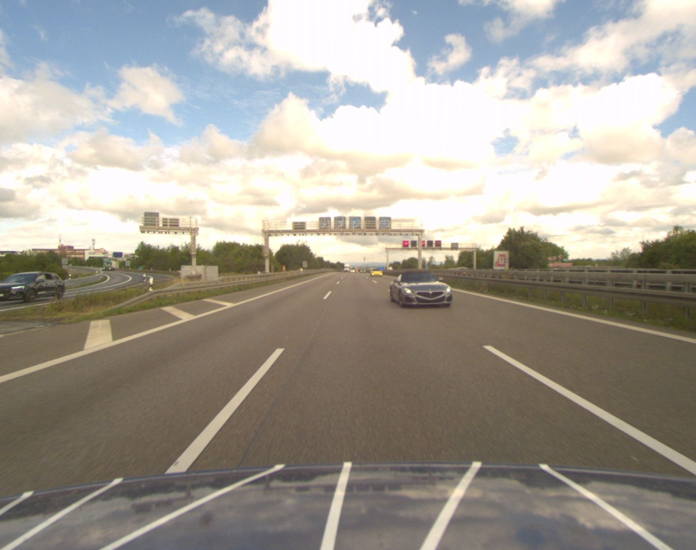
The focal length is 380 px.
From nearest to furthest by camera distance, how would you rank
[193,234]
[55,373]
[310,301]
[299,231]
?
[55,373] → [310,301] → [193,234] → [299,231]

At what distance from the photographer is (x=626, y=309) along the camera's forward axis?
12.5m

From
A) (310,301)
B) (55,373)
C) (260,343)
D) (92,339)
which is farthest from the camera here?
(310,301)

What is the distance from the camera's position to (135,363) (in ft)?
23.2

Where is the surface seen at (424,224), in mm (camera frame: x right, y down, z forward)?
(9478, -6262, 47675)

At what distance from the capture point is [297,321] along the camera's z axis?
1196 centimetres

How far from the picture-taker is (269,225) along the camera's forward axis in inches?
1874

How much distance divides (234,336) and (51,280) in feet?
69.3

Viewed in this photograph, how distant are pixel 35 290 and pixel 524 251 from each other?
224 ft

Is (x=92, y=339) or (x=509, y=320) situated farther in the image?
(x=509, y=320)

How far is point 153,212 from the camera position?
140 ft

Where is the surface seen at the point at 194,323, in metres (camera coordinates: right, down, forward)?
(-4.95, 1.56, 12.29)

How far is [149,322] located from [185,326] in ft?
6.94

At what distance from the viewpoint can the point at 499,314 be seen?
1234 centimetres

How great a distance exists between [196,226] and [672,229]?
88.3 m

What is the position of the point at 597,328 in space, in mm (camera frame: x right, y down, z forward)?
(6184, 1308, 9489)

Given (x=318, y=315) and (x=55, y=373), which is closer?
(x=55, y=373)

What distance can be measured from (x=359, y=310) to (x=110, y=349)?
27.1ft

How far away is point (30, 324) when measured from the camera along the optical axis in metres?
13.2

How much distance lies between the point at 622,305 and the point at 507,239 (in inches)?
2828

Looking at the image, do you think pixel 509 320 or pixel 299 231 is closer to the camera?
pixel 509 320

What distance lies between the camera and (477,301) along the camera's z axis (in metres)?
16.7

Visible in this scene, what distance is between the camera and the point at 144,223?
138 ft
